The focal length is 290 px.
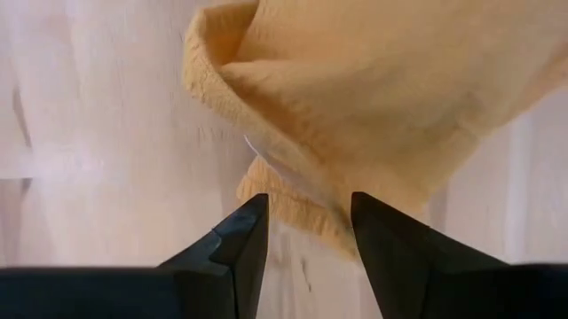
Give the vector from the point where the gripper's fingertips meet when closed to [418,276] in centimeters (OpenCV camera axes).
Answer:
(2.0, 0.7, -4.5)

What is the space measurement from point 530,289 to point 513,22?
14.8 cm

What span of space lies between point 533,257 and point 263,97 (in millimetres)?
182

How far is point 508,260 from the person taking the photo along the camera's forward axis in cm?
17.0

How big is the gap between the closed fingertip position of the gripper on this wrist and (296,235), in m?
0.072

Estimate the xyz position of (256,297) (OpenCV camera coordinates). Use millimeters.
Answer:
(-8, 42, 88)

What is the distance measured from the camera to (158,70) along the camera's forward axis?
0.176 meters

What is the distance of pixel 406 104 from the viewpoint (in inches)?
5.48

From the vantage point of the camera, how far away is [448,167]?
0.150 meters

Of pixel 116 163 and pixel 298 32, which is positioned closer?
pixel 298 32

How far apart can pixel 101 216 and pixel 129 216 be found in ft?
0.067

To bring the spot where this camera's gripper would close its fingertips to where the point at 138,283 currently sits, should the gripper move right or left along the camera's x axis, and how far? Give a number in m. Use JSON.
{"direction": "left", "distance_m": 0.028}

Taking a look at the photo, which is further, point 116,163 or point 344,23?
point 116,163

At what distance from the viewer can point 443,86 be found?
0.137 meters

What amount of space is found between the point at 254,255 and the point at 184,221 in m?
0.125

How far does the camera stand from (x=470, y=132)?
0.145 metres

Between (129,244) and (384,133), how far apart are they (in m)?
0.180

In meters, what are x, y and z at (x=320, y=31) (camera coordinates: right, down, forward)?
(0.018, -0.064, 0.141)

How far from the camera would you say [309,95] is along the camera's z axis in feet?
0.450

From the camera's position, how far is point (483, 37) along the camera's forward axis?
0.136m

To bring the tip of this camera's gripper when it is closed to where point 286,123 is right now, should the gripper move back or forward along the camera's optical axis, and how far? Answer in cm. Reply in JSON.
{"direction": "forward", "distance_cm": 3.4}

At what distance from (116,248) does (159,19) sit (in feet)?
0.505

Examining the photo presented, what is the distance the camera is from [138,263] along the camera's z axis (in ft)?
0.652

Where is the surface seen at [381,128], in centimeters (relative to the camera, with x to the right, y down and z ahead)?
(4.9, -1.6, 14.4)
